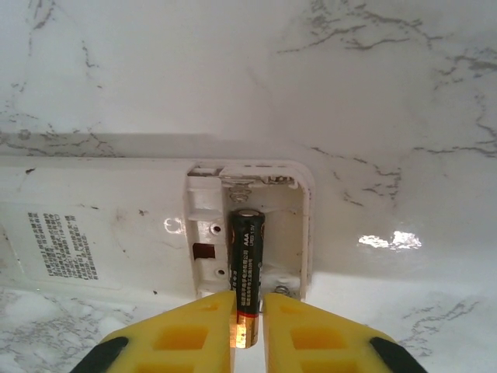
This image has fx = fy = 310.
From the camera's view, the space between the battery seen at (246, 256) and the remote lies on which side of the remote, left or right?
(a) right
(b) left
(a)
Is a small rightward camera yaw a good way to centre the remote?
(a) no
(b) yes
(a)
